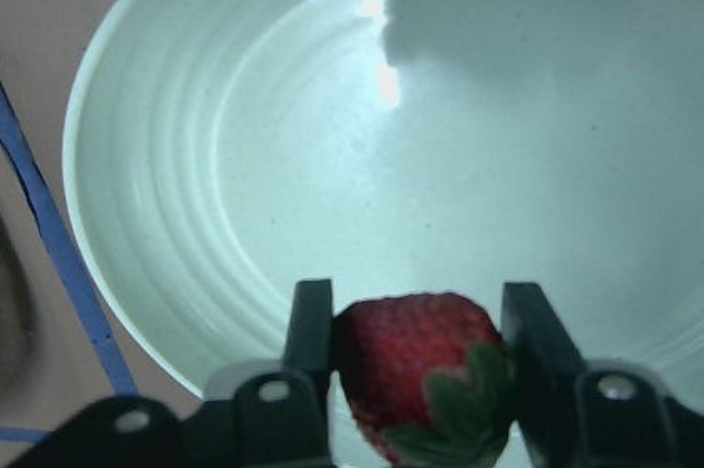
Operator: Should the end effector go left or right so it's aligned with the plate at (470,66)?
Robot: right
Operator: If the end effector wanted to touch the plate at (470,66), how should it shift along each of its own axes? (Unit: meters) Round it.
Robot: right 0.01, up 0.05, forward 0.03
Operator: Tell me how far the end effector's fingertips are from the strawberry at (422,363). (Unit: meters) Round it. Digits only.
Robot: 0.03
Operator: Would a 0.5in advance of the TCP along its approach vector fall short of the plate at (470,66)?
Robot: Yep
